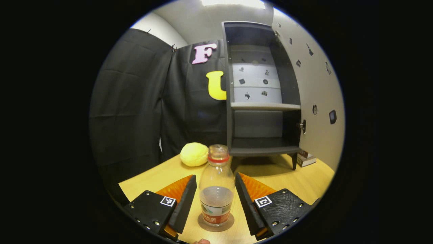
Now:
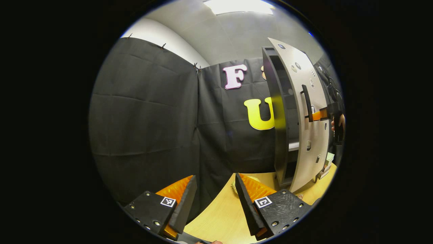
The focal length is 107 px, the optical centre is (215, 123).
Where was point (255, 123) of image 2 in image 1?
[214, 93]
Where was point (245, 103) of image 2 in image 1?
[207, 74]
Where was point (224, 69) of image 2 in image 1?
[196, 47]
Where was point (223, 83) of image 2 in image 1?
[191, 59]
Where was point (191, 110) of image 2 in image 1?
[159, 83]
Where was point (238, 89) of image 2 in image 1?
[204, 63]
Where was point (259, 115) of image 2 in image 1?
[220, 85]
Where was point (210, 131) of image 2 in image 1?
[172, 102]
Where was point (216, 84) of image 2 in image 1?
[185, 60]
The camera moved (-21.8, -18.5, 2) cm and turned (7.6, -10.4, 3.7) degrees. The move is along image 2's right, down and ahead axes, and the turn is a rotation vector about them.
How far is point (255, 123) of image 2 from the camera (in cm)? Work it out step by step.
In image 1: (214, 93)
Lens distortion: too large to triangulate
Depth by eye ≈ 93.0 cm
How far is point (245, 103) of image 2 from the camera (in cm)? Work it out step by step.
In image 1: (207, 74)
Lens distortion: too large to triangulate
Depth by eye ≈ 99.3 cm
